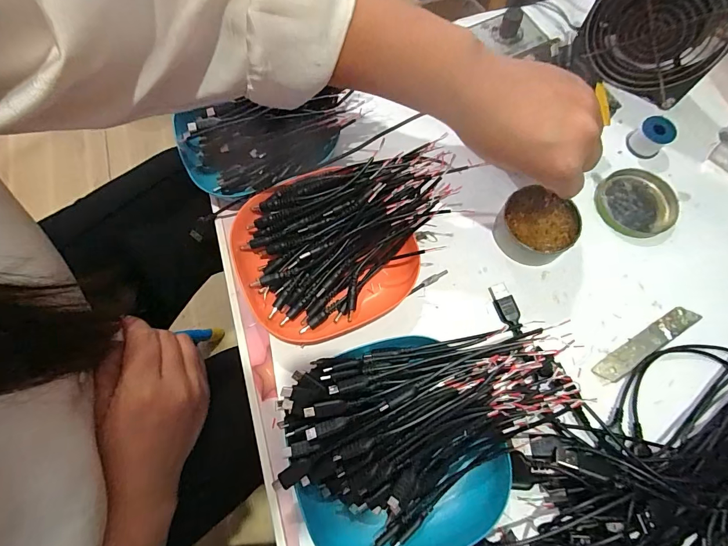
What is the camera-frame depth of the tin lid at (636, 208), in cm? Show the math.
Edge pixels: (594, 202), (678, 202)
Real size across the line of sight: about 7.8 cm
Apparent size = 678 - 594 = 84 px
Focal length: about 380 px
Distance = focal length * real size / apparent size = 380 * 7.8 / 84 = 35.3 cm
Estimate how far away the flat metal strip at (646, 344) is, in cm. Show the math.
Edge pixels: (599, 378), (690, 310)
Real size across the line of sight: about 9.1 cm
Apparent size = sqrt((690 - 599)^2 + (378 - 310)^2) = 114 px
Distance = focal length * real size / apparent size = 380 * 9.1 / 114 = 30.3 cm
